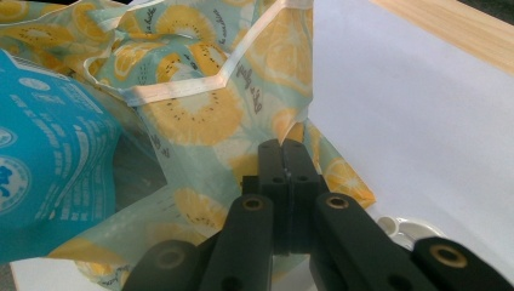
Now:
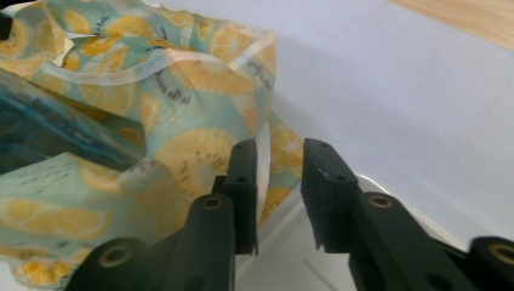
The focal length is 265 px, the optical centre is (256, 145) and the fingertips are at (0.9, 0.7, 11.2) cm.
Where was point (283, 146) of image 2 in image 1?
[343, 181]
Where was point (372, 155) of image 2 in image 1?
[432, 203]
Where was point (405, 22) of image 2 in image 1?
[471, 70]
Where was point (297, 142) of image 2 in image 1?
[357, 179]
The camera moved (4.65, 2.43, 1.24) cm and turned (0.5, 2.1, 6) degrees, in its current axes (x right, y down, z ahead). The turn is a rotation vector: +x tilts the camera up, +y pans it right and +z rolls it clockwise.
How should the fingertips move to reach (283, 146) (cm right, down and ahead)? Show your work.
In image 1: (343, 181)
Lens distortion: small
With the camera's turn undone = (343, 181) rotated by (-0.5, -2.1, -6) degrees = (336, 174)
Parallax in x = 336 - 283 = 53 px
Pixels from centre = 336 - 256 = 80 px
Depth = (focal length * move right - pixels from centre * move ahead) / parallax = (265 * 4.65 - 80 * 1.24) / 53 = (1232.25 - 99.2) / 53 = 1133.05 / 53 = 21.4 cm
Right of the camera = (x - centre x) * depth / focal length = (283 - 256) * 21.4 / 265 = 2.2 cm
Down from the camera = (y - centre y) * depth / focal length = (146 - 145) * 21.4 / 265 = 0.1 cm
Offset = (right, down, depth) - fingertips = (2.2, 0.1, 21.4) - (0.9, 0.7, 11.2) = (1.3, -0.6, 10.2) cm
Between the fingers? no
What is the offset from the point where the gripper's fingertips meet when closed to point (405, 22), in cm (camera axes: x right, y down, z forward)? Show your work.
In image 1: (471, 70)
Lens distortion: small
With the camera's turn undone = (471, 70) rotated by (-0.5, -2.1, -6) degrees = (446, 54)
Parallax in x = 446 - 405 = 41 px
Pixels from centre = 446 - 256 = 190 px
Depth = (focal length * move right - pixels from centre * move ahead) / parallax = (265 * 4.65 - 190 * 1.24) / 41 = (1232.25 - 235.6) / 41 = 996.65 / 41 = 24.3 cm
Right of the camera: about 13.9 cm
Down from the camera: about -11.4 cm
Offset = (right, down, depth) - fingertips = (13.9, -11.4, 24.3) - (0.9, 0.7, 11.2) = (13.0, -12.1, 13.1) cm
Between the fingers? no
